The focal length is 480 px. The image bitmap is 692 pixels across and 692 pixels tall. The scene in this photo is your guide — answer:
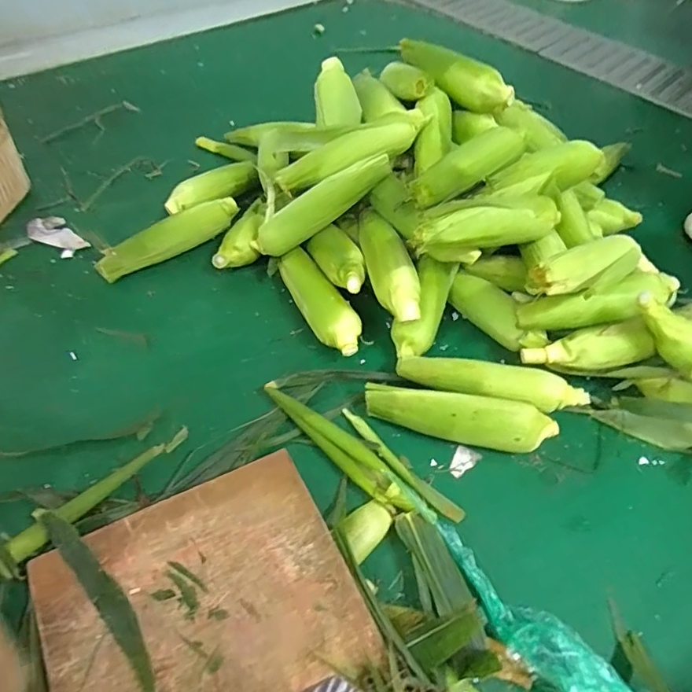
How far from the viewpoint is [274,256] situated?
71.4 centimetres

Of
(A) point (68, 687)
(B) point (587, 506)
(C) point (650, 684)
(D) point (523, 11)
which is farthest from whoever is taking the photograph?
(D) point (523, 11)

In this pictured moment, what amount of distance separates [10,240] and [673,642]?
98.6 cm

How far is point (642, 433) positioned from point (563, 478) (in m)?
0.134

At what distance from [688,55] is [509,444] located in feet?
6.493

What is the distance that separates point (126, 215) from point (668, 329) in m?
0.825

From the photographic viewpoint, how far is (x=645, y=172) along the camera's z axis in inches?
40.38

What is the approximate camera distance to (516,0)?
1.590 m

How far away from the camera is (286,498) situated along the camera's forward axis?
1.641ft

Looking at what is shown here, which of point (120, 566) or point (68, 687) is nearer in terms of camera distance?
point (68, 687)

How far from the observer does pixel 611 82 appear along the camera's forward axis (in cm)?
130.6

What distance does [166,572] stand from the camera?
1.489ft

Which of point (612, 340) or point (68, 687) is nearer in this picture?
point (68, 687)

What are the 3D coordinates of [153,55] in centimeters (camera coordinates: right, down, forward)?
(-45.0, -68.0, 113.1)

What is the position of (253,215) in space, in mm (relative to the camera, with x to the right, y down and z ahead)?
(-140, -199, 733)

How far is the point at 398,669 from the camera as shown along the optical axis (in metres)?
0.413

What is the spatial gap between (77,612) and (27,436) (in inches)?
8.56

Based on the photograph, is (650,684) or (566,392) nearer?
(650,684)

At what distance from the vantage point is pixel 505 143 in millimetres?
668

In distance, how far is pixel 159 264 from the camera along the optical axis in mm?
727

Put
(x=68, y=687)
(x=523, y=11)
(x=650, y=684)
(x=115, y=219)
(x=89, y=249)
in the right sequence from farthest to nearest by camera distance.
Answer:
1. (x=523, y=11)
2. (x=115, y=219)
3. (x=89, y=249)
4. (x=650, y=684)
5. (x=68, y=687)

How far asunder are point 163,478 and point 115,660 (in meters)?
0.172

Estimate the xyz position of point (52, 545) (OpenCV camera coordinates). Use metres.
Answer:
(-0.280, 0.190, 0.461)
